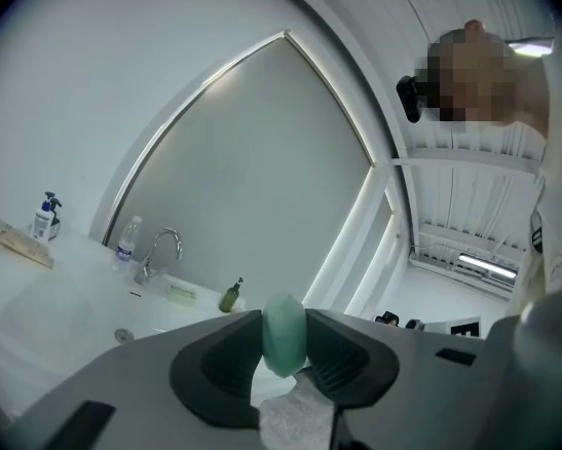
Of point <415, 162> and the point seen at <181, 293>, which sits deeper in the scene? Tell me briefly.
Farther: point <415, 162>
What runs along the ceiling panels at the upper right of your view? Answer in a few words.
Parallel raised ridges
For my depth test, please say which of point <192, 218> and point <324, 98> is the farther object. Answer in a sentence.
My answer is point <324, 98>.
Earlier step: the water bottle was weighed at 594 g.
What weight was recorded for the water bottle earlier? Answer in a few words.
594 g
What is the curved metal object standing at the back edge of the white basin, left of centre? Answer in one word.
Faucet
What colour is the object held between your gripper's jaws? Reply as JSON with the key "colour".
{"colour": "light green"}
